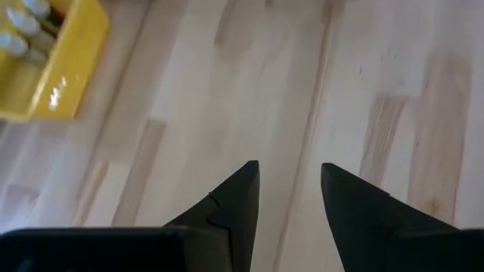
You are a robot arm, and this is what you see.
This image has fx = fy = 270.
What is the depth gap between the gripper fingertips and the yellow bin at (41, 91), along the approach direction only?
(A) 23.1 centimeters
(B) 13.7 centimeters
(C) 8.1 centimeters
B
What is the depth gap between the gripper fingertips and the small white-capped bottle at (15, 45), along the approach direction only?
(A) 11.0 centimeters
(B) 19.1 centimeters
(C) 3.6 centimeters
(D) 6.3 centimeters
B
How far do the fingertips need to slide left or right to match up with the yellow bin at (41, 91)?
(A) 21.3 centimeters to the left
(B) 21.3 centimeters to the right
A
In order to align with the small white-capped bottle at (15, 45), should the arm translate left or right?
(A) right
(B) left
B
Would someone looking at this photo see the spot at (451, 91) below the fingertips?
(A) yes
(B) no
B
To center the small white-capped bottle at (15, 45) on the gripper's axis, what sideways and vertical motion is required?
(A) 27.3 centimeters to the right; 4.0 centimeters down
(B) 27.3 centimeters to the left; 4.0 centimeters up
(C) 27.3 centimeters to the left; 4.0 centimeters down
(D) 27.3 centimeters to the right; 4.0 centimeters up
B
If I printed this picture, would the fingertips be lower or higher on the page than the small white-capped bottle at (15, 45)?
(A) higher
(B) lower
B
